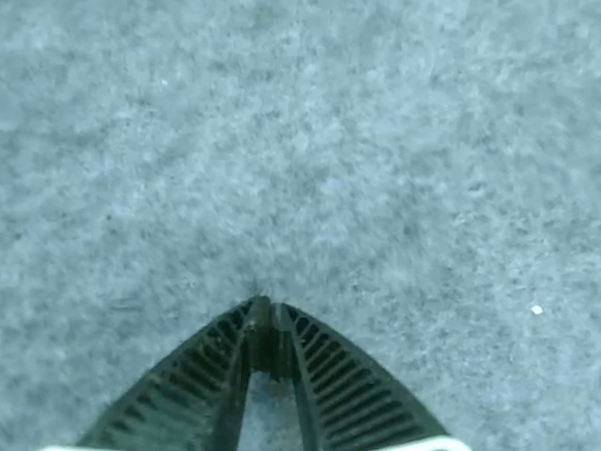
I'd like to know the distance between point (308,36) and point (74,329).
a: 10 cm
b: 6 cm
a
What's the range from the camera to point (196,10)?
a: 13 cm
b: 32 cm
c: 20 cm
a
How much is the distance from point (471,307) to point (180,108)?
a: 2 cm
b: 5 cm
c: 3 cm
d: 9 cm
d
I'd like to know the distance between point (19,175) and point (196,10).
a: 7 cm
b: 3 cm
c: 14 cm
a
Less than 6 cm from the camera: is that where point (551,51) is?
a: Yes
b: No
b
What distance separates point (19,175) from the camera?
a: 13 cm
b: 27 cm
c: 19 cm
a
